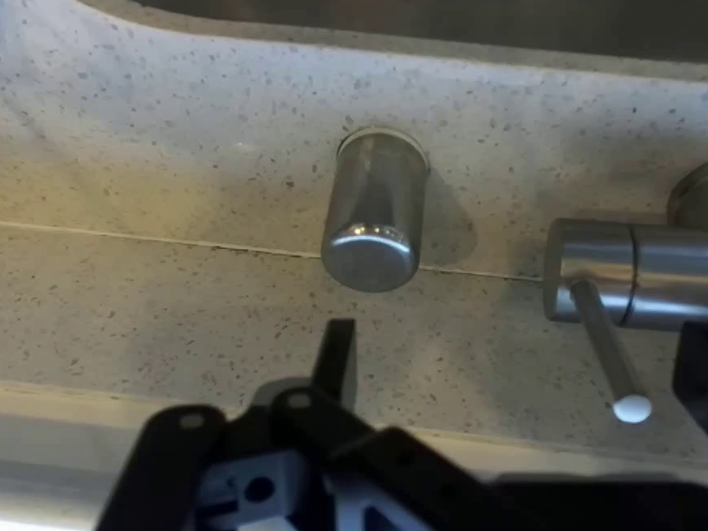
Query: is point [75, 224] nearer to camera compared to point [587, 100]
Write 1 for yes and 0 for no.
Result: 0
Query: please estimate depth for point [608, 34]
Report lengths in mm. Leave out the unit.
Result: 262
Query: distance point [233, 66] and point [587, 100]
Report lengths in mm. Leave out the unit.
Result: 157
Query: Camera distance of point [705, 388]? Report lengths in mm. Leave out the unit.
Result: 138
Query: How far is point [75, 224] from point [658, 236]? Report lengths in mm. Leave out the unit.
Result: 314
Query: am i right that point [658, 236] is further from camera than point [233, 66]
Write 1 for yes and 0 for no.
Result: 0
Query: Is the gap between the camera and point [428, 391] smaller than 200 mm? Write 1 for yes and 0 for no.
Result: 0
